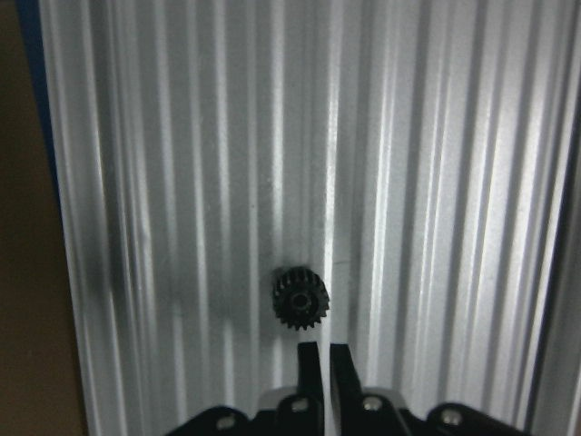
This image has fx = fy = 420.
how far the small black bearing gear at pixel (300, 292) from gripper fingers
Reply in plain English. The gap from the gripper tips to the small black bearing gear at pixel (300, 292) is around 0.031 meters.
